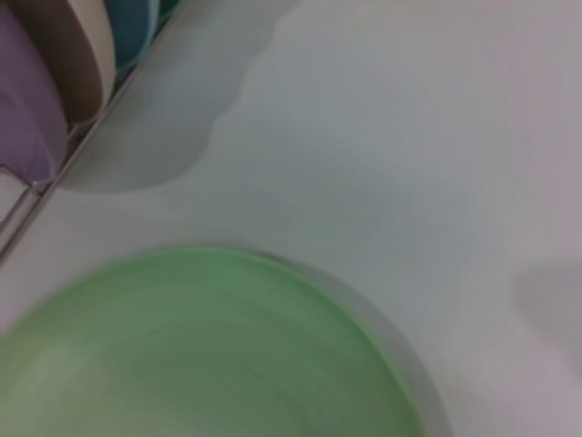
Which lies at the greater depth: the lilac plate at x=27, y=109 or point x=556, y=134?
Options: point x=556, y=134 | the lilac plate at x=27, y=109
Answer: point x=556, y=134
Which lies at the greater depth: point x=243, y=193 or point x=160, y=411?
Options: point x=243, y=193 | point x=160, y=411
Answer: point x=243, y=193
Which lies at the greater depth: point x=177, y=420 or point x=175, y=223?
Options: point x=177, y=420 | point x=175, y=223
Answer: point x=175, y=223
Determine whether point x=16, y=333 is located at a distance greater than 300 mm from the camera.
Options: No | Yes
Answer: No
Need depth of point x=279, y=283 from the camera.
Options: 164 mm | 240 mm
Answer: 240 mm
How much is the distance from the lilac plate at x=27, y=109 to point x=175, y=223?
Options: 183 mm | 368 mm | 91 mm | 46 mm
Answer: 91 mm
